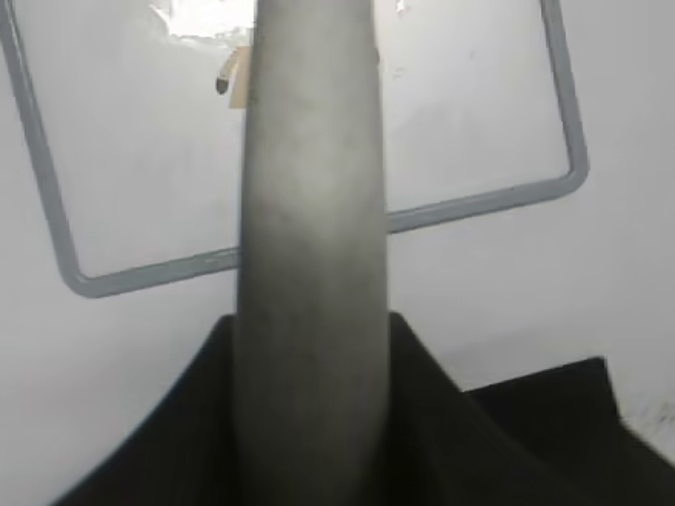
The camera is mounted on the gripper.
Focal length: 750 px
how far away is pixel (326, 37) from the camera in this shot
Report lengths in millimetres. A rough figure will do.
about 89 millimeters
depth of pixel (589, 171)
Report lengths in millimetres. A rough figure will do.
about 322 millimeters
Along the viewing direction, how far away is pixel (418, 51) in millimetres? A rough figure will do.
about 308 millimeters
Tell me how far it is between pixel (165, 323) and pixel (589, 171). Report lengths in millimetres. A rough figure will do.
about 192 millimeters
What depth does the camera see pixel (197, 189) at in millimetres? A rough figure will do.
about 313 millimeters
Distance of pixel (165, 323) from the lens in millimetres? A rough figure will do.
about 325 millimeters
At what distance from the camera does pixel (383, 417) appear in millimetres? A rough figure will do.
about 95 millimeters
